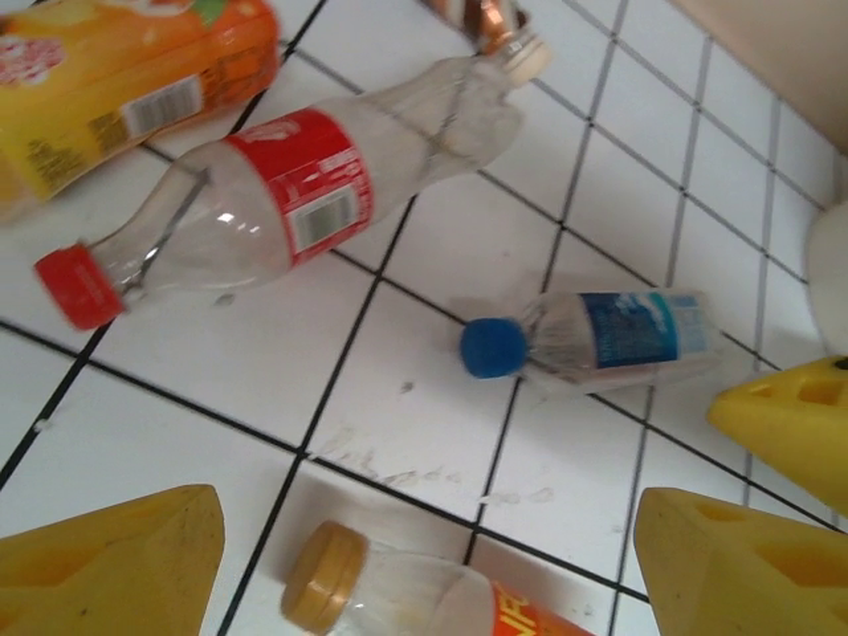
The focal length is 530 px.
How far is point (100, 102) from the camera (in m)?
0.194
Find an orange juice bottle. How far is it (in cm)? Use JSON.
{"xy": [98, 73], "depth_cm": 19.1}
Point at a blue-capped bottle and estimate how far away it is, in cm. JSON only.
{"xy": [604, 341], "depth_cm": 26.4}
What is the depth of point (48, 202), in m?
0.224
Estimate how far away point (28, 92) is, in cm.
17.7
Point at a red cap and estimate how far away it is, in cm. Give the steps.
Position in the image: (74, 278)
Edge pixels: (56, 251), (103, 324)
Apparent span = √((103 - 56)² + (324 - 251)²) = 87 px
Actual span ≈ 3.0 cm
Distance = focal length × actual span / apparent span = 530 × 3.0 / 87 = 18.3 cm
